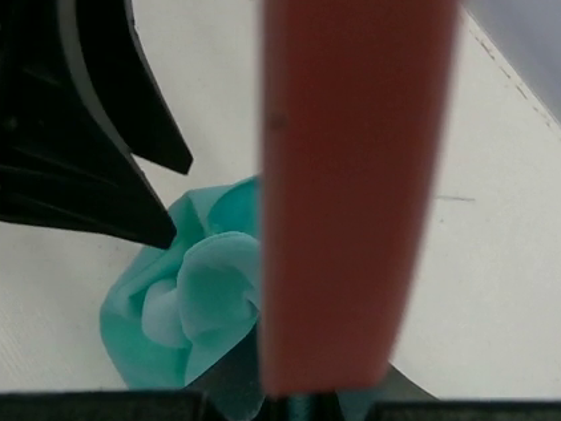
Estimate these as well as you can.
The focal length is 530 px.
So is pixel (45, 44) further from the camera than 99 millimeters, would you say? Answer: Yes
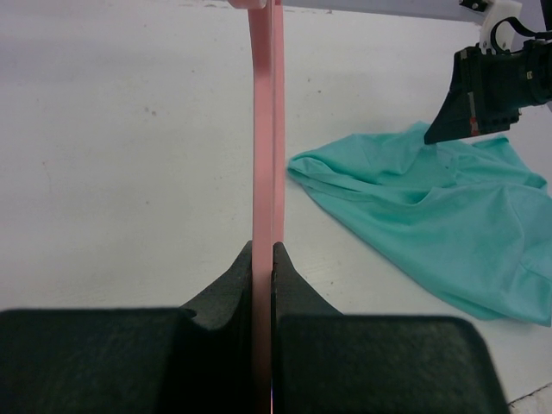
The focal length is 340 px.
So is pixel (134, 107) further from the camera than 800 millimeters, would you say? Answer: No
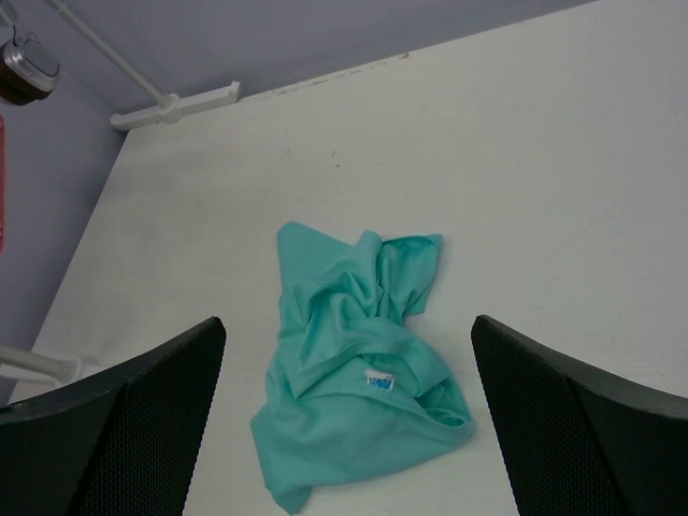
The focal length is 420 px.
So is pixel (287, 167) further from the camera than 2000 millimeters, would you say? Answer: No
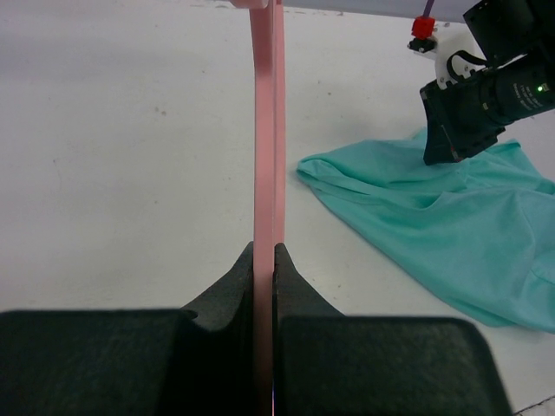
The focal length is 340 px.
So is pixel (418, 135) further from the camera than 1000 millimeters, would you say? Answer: No
